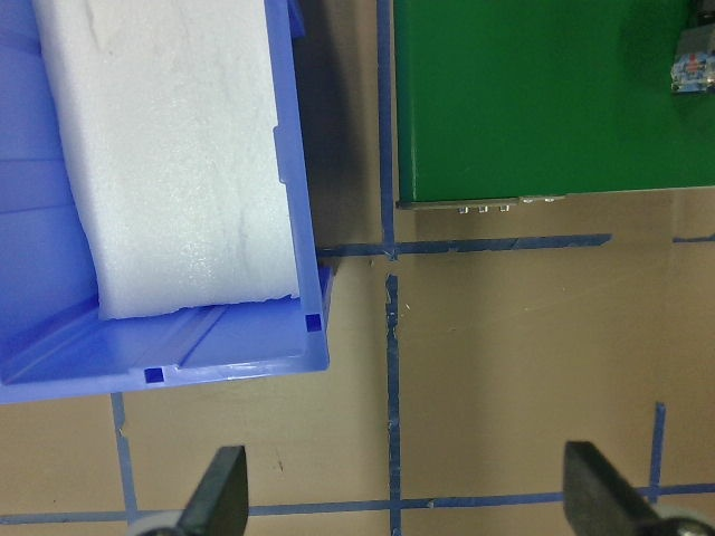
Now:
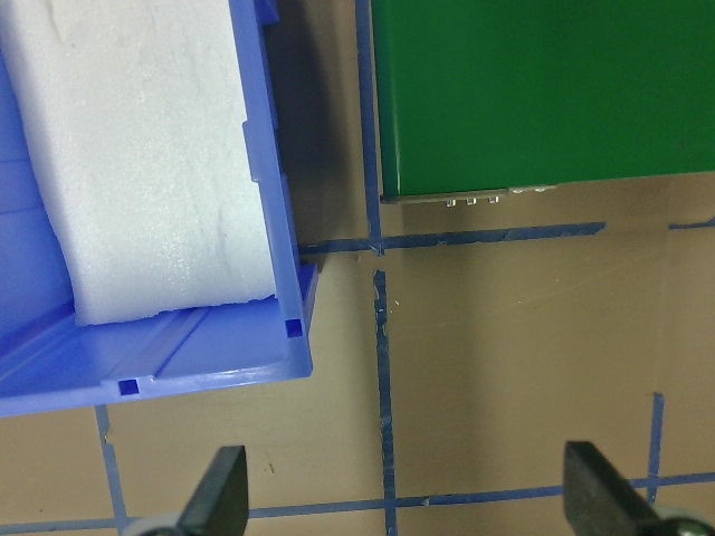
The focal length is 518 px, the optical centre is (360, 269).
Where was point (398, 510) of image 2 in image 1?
[402, 512]
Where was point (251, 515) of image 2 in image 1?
[259, 512]
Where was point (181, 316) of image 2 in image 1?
[201, 313]
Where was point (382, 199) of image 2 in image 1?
[398, 205]
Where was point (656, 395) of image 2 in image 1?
[658, 405]
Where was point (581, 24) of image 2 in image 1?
[591, 44]
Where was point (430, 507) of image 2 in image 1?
[434, 509]
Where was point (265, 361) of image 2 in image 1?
[284, 354]
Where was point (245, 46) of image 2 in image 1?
[278, 56]
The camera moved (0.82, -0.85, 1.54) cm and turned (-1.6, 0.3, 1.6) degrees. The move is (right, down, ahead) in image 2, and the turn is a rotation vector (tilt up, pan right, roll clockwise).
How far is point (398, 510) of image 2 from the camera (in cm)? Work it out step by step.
Same point in image 1: (402, 512)
Lens distortion: small
Corrected for the turn = (402, 512) rotated by (1.6, -0.3, -1.6) degrees = (405, 493)
Disparity in y = 493 - 510 = -17 px
Pixels from centre = 493 - 269 = 224 px
Depth = (focal length · move down - pixels from centre · move ahead) / disparity = (518 · (-0.85) - 224 · 1.54) / (-17) = (-440.3 - 344.96) / (-17) = -785.26 / (-17) = 46.2 cm
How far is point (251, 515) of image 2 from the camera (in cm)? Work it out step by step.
Same point in image 1: (259, 512)
Lens distortion: small
Corrected for the turn = (259, 512) rotated by (1.6, -0.3, -1.6) degrees = (264, 498)
Disparity in y = 498 - 515 = -17 px
Pixels from centre = 498 - 269 = 229 px
Depth = (focal length · move down - pixels from centre · move ahead) / disparity = (518 · (-0.85) - 229 · 1.54) / (-17) = (-440.3 - 352.66) / (-17) = -792.96 / (-17) = 46.6 cm
